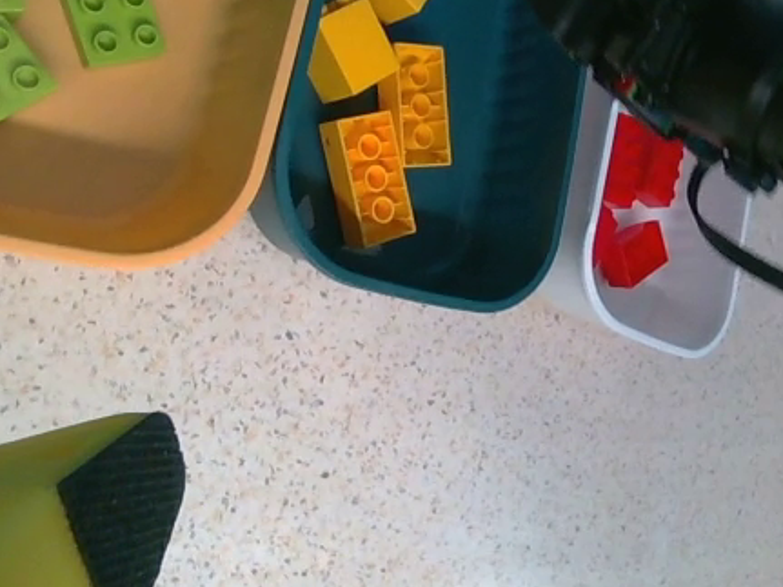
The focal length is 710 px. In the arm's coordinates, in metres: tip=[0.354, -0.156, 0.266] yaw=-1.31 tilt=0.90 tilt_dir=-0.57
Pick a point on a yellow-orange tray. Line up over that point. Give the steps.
Yellow-orange tray: pixel (117, 195)
Spot straight below the gripper: (58, 317)
Offset right in the picture: about 0.018 m
Offset up in the picture: about 0.050 m
Picture right, in the arm's axes = (cos(yaw), sin(yaw)) = (cos(-1.31), sin(-1.31)) = (0.258, -0.966)
Picture up, in the arm's axes = (-sin(yaw), cos(yaw)) = (0.966, 0.258)
Move = offset right * picture right + offset up * picture up = 0.018 * (0.258, -0.966) + 0.050 * (0.966, 0.258) = (0.053, -0.004) m
New position = tip + move = (0.354, -0.156) + (0.053, -0.004) = (0.407, -0.160) m
Length of the move = sqrt(0.053^2 + (-0.004)^2) = 0.053 m
Lined up before the move (within 0.02 m)? 0.053 >= 0.02, so no
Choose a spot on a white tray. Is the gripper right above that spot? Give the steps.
White tray: pixel (682, 322)
Spot straight below the gripper: (58, 317)
Offset right in the picture: about 0.365 m
Offset up in the picture: about -0.021 m
Picture right, in the arm's axes = (cos(yaw), sin(yaw)) = (cos(-1.31), sin(-1.31)) = (0.258, -0.966)
Picture up, in the arm's axes = (-sin(yaw), cos(yaw)) = (0.966, 0.258)
Move = offset right * picture right + offset up * picture up = 0.365 * (0.258, -0.966) + (-0.021) * (0.966, 0.258) = (0.074, -0.358) m
New position = tip + move = (0.354, -0.156) + (0.074, -0.358) = (0.428, -0.514) m
Length of the move = sqrt(0.074^2 + (-0.358)^2) = 0.366 m
Lined up (within 0.02 m)? 0.366 >= 0.02, so no
